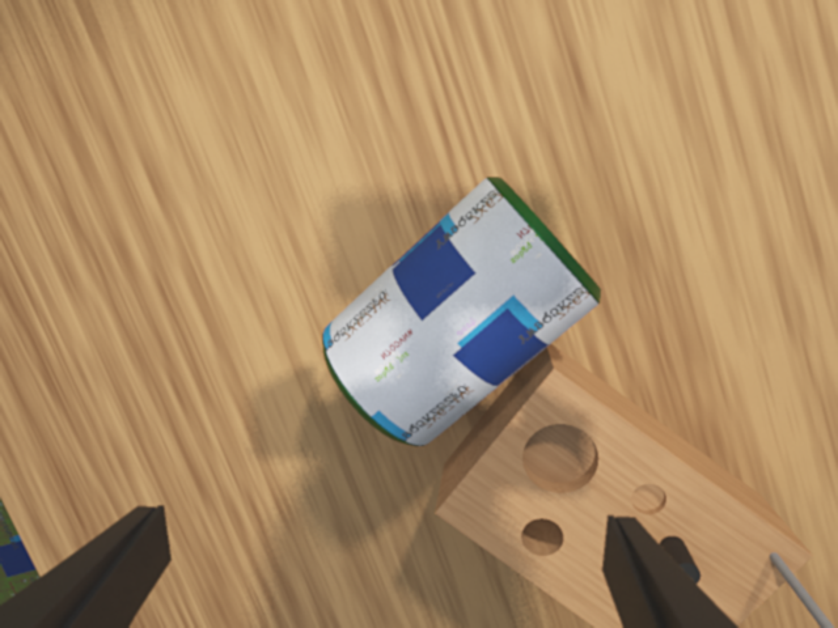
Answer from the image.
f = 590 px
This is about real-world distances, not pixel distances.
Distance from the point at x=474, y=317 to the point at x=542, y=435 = 3.0 inches
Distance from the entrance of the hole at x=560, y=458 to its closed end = 0.4 inches
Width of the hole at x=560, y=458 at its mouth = 1.3 inches
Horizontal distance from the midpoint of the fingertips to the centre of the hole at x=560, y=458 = 3.0 inches
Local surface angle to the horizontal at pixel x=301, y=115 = 0°
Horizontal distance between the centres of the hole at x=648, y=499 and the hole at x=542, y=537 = 2.0 inches
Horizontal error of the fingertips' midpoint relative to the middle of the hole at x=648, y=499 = 4.6 inches
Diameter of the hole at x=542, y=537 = 0.8 inches
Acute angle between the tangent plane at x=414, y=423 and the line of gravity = 57°
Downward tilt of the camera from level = 76°
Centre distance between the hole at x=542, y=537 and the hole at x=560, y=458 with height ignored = 1.6 inches
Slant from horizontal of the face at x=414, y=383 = 10°
